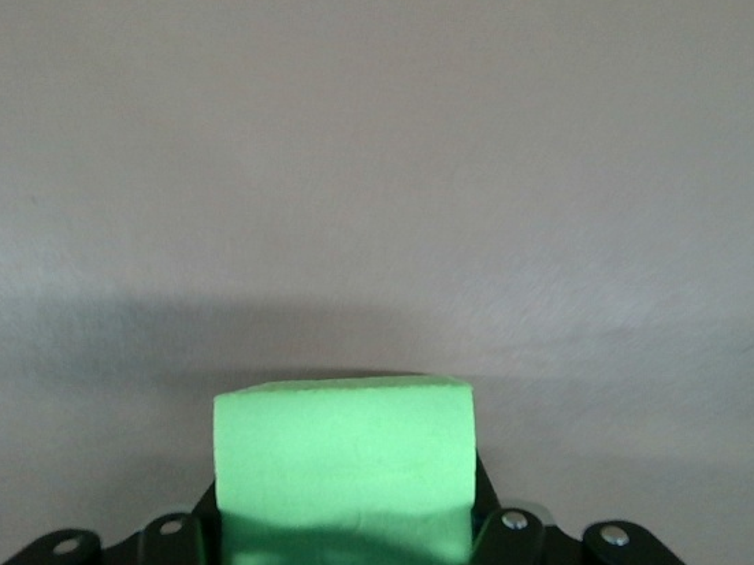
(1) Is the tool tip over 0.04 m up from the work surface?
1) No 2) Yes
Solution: 1
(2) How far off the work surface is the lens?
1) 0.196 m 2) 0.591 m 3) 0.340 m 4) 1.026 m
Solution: 1
